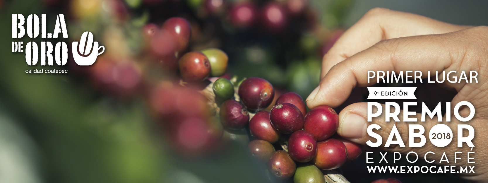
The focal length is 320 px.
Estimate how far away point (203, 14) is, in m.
0.186
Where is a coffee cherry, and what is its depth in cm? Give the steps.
Location: (193, 137)
Opposite edges: (169, 133), (217, 141)
Size in the image = √((217 - 169)² + (141 - 133)²) = 49 px
True size ≈ 1.5 cm
Distance from the camera = focal length × true size / size in the image = 320 × 1.5 / 49 = 9.8 cm
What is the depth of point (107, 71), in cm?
9.7
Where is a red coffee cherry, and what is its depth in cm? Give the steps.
Location: (330, 155)
Opposite edges: (313, 164), (345, 145)
Size in the image = √((345 - 313)² + (164 - 145)²) = 37 px
True size ≈ 1.5 cm
Distance from the camera = focal length × true size / size in the image = 320 × 1.5 / 37 = 13.0 cm
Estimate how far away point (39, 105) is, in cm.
5.9
